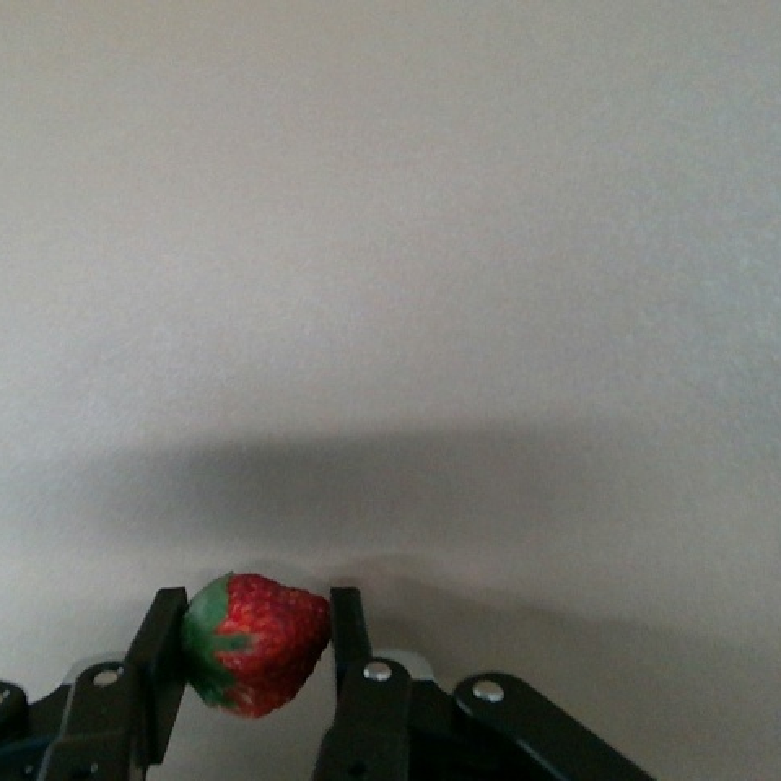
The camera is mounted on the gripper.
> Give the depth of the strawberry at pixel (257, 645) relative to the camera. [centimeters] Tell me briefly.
The distance from the camera to the strawberry at pixel (257, 645) is 13.7 centimeters.
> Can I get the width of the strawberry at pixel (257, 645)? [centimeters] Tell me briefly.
Width-wise, the strawberry at pixel (257, 645) comes in at 3.2 centimeters.
